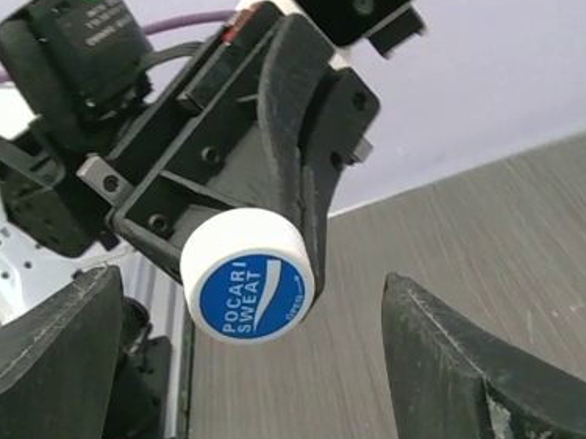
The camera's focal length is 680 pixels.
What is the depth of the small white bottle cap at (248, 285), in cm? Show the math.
True span ≈ 3.2 cm
Edges: (228, 212), (264, 341)
Span in pixels = √((264 − 228)² + (341 − 212)²) = 134 px
Distance from the camera = focal length × true span ÷ span in pixels = 680 × 3.2 ÷ 134 = 16.2 cm
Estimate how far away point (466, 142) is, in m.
0.81
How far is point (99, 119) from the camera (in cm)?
30.9
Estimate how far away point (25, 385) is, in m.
0.09
